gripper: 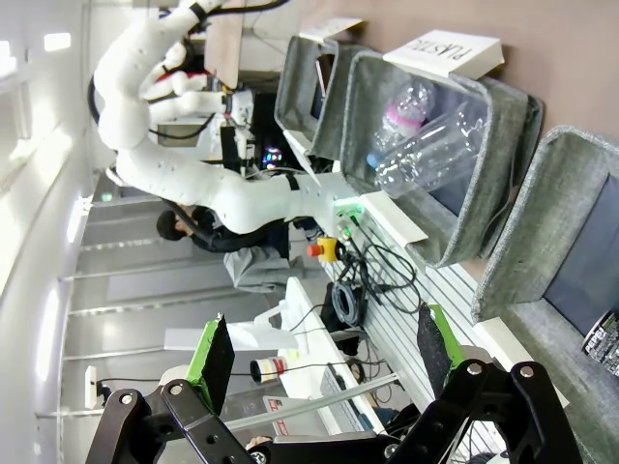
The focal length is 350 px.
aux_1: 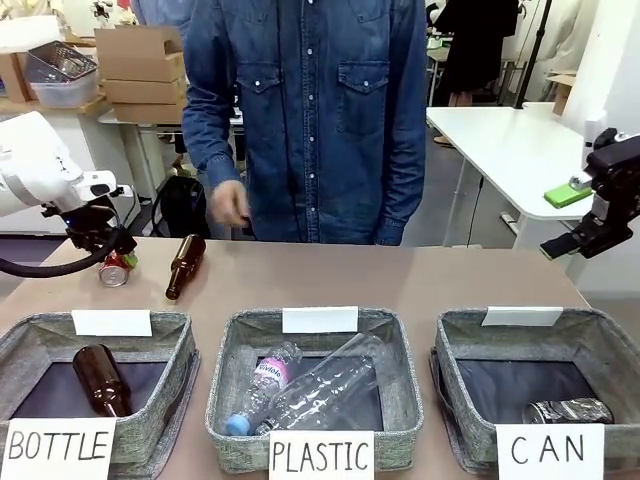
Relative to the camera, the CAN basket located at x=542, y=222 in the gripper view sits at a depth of 0.3 m.
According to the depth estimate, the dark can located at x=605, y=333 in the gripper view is 0.2 m from the camera.
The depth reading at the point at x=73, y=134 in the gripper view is 3.7 m.
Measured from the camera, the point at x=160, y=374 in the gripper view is 2.7 m away.
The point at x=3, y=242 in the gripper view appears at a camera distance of 1.8 m.
